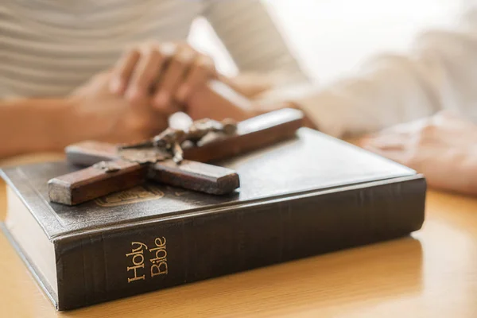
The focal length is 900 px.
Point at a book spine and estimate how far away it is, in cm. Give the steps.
Position in the image: (230, 242)
Opposite edges: (59, 277), (424, 197)
Apparent size = √((424 - 59)² + (277 - 197)²) = 374 px
Actual size ≈ 20.2 cm
Distance from the camera = focal length × actual size / apparent size = 900 × 20.2 / 374 = 48.6 cm
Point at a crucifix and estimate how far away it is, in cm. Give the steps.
Position in the image: (172, 158)
Opposite edges: (48, 184), (300, 125)
Apparent size = √((300 - 48)² + (184 - 125)²) = 259 px
Actual size ≈ 15.2 cm
Distance from the camera = focal length × actual size / apparent size = 900 × 15.2 / 259 = 52.8 cm
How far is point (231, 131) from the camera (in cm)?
56.6
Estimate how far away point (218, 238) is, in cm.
48.3
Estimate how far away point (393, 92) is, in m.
0.75
